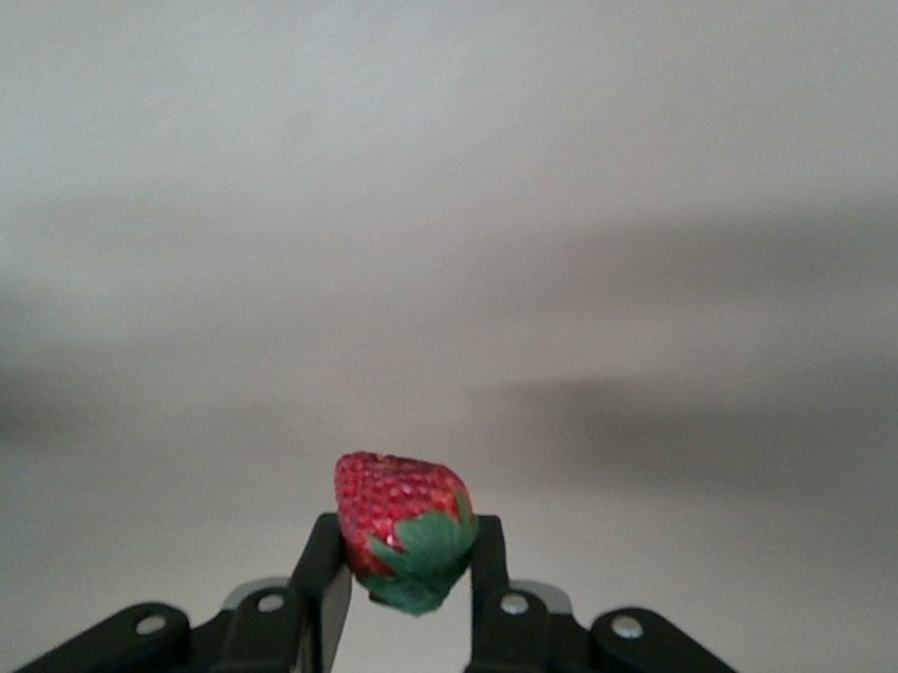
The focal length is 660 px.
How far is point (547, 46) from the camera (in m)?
0.231
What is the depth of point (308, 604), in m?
0.124
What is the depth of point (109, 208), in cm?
27.6
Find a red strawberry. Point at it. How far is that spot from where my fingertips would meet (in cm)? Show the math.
Where the fingertips would meet: pixel (412, 553), depth ≈ 16.4 cm
Red strawberry: pixel (398, 526), depth ≈ 14.3 cm
Ahead = object depth - fingertip depth = 14.3 - 16.4 = -2.1 cm
Right of the fingertips ≈ -0.2 cm
Down from the fingertips ≈ -1.3 cm
Total distance = √(ahead² + right² + down²) = √((-2.1)² + (-0.2)² + (-1.3)²) = 2.5 cm
